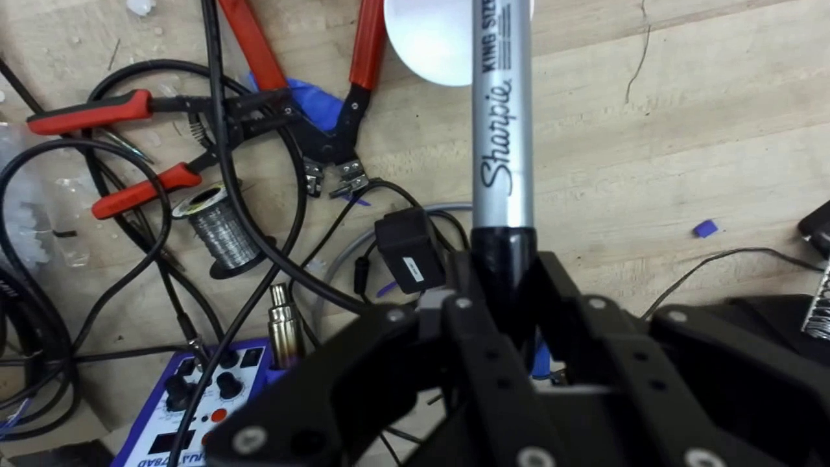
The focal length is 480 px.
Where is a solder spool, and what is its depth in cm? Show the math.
Position in the image: (205, 209)
Endpoints: (195, 194), (240, 273)
Apparent size = √((240 - 195)² + (273 - 194)²) = 91 px
Actual size ≈ 6.4 cm
Depth = focal length × actual size / apparent size = 480 × 6.4 / 91 = 33.8 cm
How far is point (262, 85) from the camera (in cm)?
31.3
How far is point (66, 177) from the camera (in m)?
0.346
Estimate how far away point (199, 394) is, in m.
0.339
